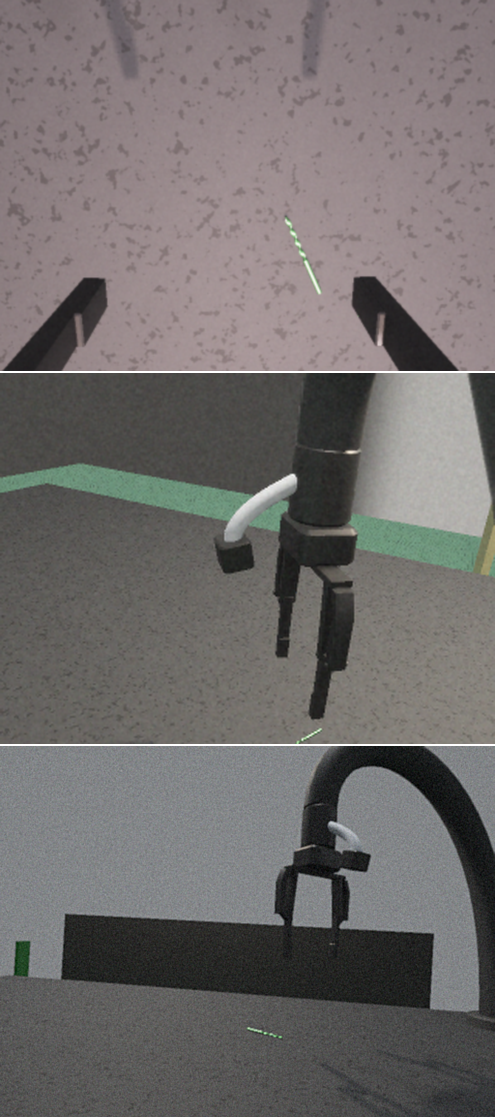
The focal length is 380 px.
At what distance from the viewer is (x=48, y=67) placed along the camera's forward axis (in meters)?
0.220

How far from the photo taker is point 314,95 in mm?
232

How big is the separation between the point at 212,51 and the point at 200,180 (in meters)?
0.080

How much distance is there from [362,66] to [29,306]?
0.893 feet

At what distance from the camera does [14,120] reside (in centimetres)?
22.6

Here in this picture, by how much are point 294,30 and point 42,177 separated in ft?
0.595

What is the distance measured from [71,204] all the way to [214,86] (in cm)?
12.0

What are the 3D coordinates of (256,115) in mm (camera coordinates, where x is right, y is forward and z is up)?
(6, 233, 43)

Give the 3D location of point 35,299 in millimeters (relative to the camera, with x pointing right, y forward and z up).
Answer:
(-148, 256, -79)

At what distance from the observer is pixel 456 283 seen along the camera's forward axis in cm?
26.7

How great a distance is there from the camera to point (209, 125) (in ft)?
0.765

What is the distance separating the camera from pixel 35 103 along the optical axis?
0.737ft

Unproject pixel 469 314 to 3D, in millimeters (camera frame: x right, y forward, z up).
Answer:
(154, 273, -90)

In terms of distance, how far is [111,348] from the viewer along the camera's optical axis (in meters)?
0.267

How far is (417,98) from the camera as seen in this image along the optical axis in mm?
235

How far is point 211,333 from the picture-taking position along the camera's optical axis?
26.8 centimetres
